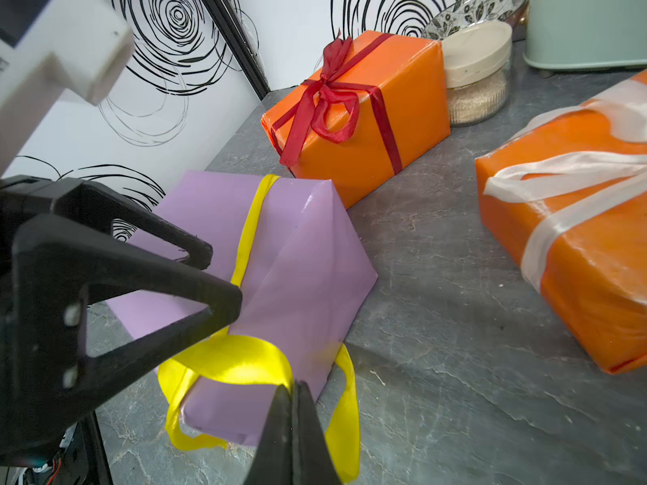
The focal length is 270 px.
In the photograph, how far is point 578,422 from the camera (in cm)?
18.4

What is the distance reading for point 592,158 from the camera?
0.180 m

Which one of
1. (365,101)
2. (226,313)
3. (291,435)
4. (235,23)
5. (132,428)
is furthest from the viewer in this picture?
(235,23)

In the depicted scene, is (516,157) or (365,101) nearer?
(516,157)

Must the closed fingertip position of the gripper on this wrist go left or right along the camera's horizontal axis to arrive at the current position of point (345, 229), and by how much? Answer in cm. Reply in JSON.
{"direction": "right", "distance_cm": 2.8}

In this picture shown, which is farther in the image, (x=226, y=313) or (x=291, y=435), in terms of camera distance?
(x=226, y=313)

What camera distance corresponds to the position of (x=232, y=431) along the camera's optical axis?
16.5 centimetres

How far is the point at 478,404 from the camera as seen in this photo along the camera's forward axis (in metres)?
0.205

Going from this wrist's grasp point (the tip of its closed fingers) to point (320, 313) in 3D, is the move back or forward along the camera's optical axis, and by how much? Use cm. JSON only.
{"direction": "forward", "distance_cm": 12.3}

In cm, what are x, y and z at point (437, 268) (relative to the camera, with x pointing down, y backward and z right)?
(2.3, -27.2, 10.5)

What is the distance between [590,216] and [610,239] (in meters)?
0.014

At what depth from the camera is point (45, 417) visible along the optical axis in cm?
7.3

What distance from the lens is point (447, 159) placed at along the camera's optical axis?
34.1 cm

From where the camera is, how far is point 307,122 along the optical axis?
0.951 feet

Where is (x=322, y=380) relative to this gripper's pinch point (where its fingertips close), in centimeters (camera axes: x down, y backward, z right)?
(6.4, -14.6, 0.9)

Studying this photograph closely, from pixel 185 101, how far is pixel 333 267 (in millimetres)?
654

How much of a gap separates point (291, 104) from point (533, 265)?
0.298m

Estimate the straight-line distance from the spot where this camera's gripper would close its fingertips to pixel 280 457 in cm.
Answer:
3.3

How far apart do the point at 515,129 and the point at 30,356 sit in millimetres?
414

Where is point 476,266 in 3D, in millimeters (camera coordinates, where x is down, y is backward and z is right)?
(20, -258, 132)

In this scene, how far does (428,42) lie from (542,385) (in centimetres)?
29.0

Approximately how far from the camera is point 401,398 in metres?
0.224

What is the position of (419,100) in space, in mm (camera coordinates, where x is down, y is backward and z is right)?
(-143, -307, 100)

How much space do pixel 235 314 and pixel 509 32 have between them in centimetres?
36.7

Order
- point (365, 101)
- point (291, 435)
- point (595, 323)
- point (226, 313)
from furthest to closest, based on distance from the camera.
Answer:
1. point (365, 101)
2. point (595, 323)
3. point (226, 313)
4. point (291, 435)

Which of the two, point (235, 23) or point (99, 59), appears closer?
point (99, 59)

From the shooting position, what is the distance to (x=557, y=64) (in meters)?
0.321
